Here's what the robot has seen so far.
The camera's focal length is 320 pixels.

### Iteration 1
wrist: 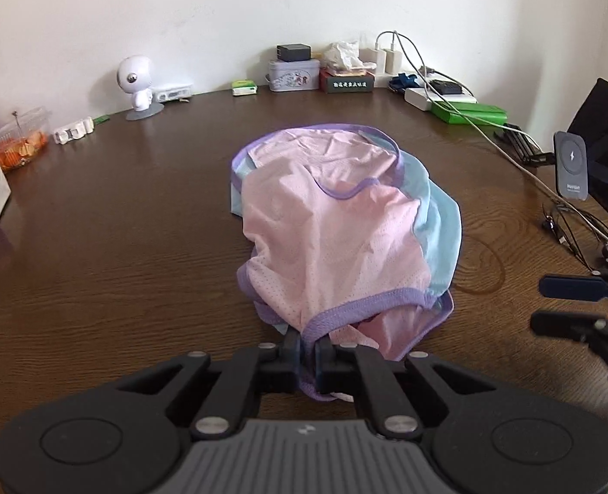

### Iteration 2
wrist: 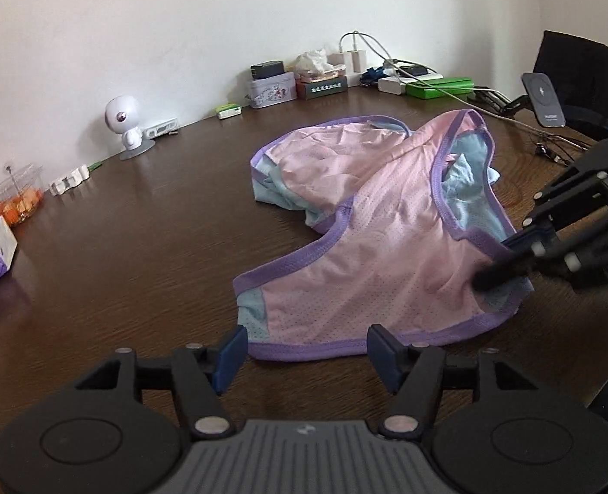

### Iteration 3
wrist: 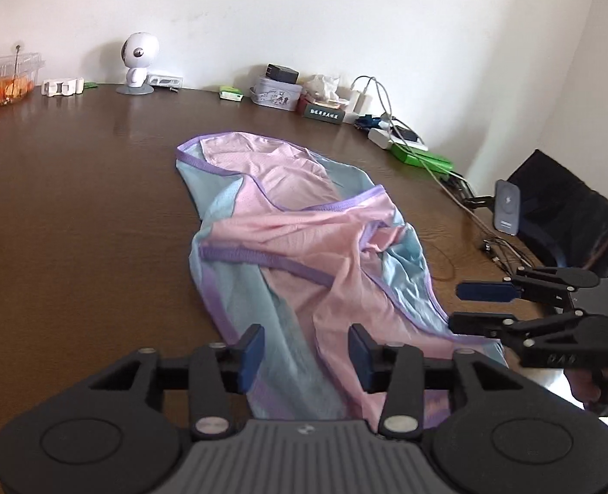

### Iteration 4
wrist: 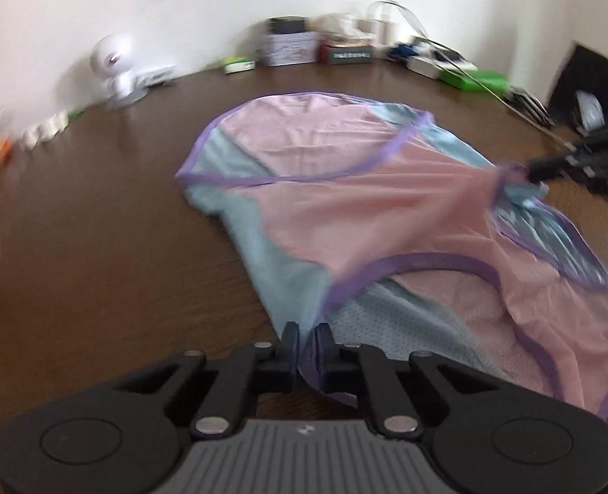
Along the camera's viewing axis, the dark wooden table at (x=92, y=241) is 8.8 inches out.
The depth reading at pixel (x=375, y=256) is 7.8 inches.
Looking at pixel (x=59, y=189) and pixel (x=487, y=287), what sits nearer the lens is pixel (x=487, y=287).
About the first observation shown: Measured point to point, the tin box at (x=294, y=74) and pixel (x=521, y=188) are 18.5 inches apart.
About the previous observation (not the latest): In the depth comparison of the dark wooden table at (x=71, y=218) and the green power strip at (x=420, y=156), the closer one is the dark wooden table.
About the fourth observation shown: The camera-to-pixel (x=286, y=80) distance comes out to 18.5 inches.
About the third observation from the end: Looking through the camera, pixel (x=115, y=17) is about 18.7 inches away.
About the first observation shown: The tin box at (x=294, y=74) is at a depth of 23.2 inches.
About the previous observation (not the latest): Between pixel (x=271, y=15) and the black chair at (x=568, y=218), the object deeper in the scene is the black chair at (x=568, y=218).
